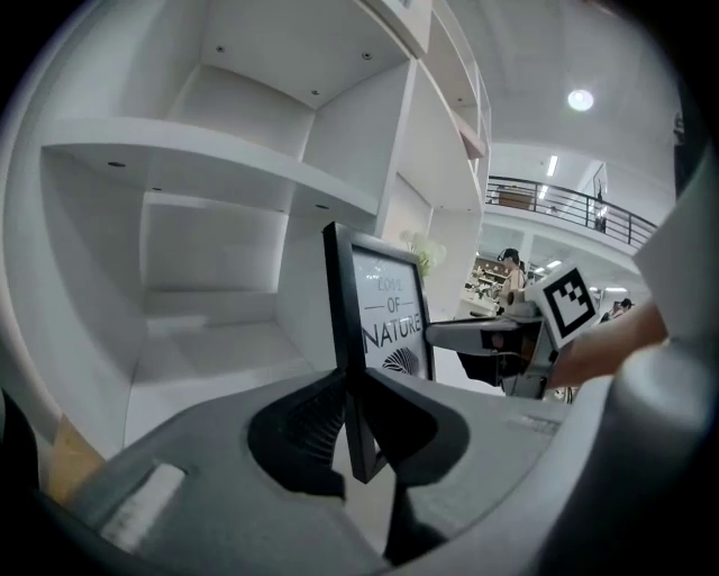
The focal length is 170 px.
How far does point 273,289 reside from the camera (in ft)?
1.165

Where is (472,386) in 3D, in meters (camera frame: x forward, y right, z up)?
(0.275, 0.233, -0.204)

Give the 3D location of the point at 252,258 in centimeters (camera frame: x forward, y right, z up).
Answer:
(30.7, -20.9, 5.5)

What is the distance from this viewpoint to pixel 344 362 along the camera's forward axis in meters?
0.111

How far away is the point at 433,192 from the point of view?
0.609 m

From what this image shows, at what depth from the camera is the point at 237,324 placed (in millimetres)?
294

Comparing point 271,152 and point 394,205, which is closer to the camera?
point 271,152

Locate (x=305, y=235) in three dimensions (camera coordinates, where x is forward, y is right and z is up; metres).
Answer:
(0.262, -0.083, 0.081)

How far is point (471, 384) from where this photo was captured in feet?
0.922

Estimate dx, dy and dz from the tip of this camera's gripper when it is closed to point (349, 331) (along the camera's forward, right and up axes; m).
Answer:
(0.004, -0.013, 0.022)

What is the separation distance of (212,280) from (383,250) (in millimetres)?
319

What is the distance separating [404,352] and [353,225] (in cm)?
14.4

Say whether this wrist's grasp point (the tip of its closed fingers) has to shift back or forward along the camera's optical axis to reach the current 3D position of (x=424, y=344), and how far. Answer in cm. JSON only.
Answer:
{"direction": "forward", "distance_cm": 6.6}

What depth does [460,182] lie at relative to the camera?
0.455 m

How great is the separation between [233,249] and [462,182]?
657 mm

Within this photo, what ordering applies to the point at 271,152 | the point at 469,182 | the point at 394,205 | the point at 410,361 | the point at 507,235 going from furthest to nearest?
the point at 507,235, the point at 394,205, the point at 469,182, the point at 410,361, the point at 271,152

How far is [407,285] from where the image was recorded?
16.4 centimetres

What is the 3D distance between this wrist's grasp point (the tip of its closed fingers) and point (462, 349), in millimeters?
117

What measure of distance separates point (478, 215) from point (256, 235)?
0.840m

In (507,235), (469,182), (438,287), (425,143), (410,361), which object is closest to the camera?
(410,361)

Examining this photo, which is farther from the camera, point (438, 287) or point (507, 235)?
point (507, 235)

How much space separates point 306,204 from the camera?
0.169 m

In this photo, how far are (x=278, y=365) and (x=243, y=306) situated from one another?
15.7cm

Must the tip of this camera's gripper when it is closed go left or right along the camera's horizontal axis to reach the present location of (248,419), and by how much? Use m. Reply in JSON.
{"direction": "left", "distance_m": 0.050}

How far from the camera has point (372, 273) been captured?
0.441ft

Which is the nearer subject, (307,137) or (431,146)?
(307,137)

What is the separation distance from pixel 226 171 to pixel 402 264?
16.7 centimetres
